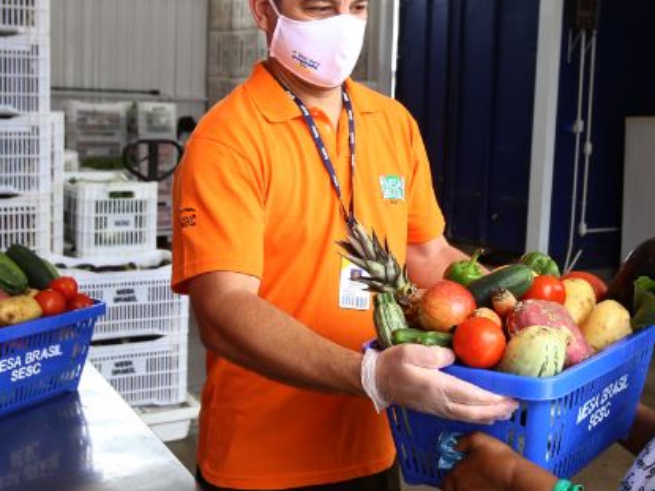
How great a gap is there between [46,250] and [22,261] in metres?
2.42

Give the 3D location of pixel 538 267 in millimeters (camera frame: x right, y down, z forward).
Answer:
(434, 45, 1861)

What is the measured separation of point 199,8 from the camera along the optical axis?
11.5m

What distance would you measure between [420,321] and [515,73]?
8.05 metres

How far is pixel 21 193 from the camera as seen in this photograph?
15.7 feet

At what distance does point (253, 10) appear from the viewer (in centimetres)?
205

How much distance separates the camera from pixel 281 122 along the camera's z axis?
195 centimetres

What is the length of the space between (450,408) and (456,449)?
131mm

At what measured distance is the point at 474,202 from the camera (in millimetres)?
9886

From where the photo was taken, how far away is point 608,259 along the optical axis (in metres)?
9.28

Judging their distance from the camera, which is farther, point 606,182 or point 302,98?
point 606,182

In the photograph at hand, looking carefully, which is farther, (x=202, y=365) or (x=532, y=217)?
(x=532, y=217)

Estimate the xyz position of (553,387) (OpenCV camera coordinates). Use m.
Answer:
(0.33, 0.21, 1.33)

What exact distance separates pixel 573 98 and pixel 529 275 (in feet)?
24.2

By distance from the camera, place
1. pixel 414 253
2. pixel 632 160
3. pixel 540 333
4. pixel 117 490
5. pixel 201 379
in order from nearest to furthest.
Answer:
1. pixel 540 333
2. pixel 117 490
3. pixel 414 253
4. pixel 201 379
5. pixel 632 160

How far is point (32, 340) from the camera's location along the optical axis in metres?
2.20

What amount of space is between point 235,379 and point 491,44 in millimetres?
8008

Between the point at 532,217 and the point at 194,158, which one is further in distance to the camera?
the point at 532,217

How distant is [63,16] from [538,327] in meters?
10.3

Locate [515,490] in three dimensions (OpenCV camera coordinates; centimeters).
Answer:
(28, 37, 136)

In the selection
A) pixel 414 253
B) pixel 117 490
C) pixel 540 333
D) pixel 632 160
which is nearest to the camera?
pixel 540 333

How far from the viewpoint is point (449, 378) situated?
53.3 inches

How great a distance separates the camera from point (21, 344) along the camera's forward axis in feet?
7.13
